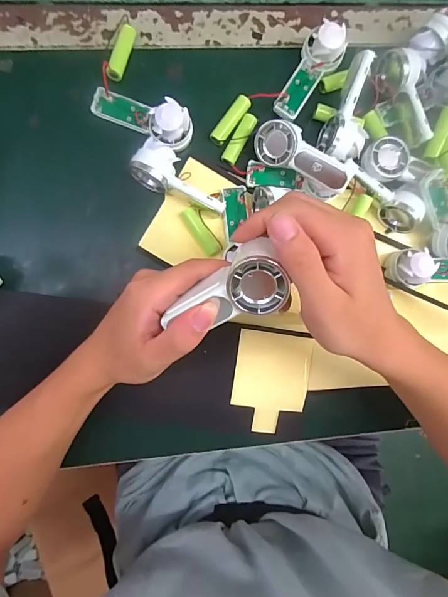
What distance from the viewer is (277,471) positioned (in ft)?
1.482

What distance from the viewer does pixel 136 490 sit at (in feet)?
1.579

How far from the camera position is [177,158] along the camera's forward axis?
1.120ft

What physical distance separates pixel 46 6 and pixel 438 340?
0.508 metres

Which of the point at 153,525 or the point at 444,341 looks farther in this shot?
the point at 153,525

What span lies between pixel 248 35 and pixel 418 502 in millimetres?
1348

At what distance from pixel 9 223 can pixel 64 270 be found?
69 mm

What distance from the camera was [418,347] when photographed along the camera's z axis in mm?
263

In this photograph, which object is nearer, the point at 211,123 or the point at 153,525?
the point at 211,123

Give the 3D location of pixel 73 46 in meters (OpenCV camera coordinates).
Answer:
(-0.144, -0.240, 0.350)

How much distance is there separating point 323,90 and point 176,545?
1.541 feet

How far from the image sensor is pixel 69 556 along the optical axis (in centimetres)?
65.1

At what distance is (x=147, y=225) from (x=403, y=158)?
9.91 inches

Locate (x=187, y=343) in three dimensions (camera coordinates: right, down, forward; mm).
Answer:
(-24, 30, 242)

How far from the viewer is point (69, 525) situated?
0.665 m

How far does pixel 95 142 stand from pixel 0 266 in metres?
0.147

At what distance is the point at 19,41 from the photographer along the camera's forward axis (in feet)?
1.130

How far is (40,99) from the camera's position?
0.347 metres

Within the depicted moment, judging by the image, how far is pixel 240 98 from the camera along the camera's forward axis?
1.159 ft

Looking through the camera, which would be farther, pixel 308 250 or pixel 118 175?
pixel 118 175

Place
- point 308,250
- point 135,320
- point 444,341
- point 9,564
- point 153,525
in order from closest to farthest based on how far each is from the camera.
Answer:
point 308,250 < point 135,320 < point 444,341 < point 153,525 < point 9,564

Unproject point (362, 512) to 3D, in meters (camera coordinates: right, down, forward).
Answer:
(0.171, 0.263, 0.451)

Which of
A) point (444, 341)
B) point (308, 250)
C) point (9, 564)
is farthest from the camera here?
point (9, 564)
